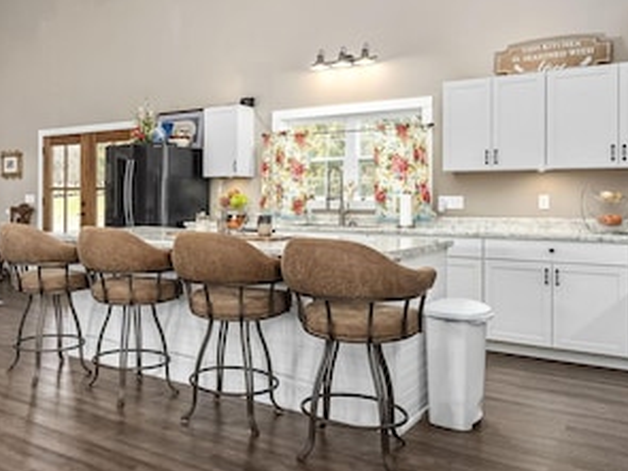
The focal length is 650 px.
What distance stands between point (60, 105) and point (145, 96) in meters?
1.65

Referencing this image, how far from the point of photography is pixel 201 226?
4.56m

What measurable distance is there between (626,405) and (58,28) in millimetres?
7742

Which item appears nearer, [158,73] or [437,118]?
[437,118]

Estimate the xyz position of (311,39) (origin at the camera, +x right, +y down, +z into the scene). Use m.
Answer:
(-0.05, -1.96, 6.54)

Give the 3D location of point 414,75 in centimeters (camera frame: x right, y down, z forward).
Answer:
(85, -144, 607)

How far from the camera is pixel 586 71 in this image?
5.11 metres

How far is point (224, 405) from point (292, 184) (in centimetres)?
342

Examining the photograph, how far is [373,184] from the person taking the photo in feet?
20.5

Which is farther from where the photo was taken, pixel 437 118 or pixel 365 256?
pixel 437 118

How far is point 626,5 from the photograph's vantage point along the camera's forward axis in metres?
5.31

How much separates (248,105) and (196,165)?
84cm

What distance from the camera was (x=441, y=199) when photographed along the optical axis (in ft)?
19.5

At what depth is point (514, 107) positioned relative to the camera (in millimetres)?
5357

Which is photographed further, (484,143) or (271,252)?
(484,143)

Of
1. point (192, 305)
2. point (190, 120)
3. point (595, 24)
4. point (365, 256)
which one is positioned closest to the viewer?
point (365, 256)

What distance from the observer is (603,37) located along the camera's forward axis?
5.35m

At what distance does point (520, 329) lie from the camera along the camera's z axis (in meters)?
5.16

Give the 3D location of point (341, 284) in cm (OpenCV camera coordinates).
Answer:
(10, 20, 278)

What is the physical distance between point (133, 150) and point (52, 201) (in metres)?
2.96

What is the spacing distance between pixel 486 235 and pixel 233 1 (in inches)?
148

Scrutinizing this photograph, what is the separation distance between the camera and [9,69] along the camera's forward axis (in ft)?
29.2

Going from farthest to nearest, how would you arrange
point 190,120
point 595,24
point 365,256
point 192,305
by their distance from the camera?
point 190,120 > point 595,24 > point 192,305 > point 365,256
